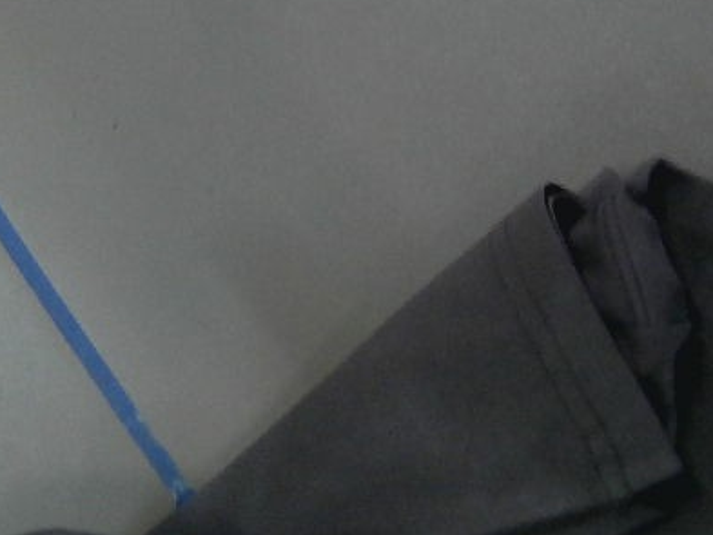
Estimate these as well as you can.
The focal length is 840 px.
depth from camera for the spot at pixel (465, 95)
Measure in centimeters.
Roughly 26.6 centimeters.
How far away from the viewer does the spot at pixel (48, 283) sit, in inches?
Looks like 13.9 inches.
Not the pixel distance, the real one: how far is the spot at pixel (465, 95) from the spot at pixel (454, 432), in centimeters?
10.6 centimeters or so.
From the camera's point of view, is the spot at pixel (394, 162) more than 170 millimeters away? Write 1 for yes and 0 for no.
1
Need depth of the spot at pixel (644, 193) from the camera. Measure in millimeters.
The depth is 235 millimeters.
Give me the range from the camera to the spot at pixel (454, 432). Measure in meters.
Looks like 0.252 meters.
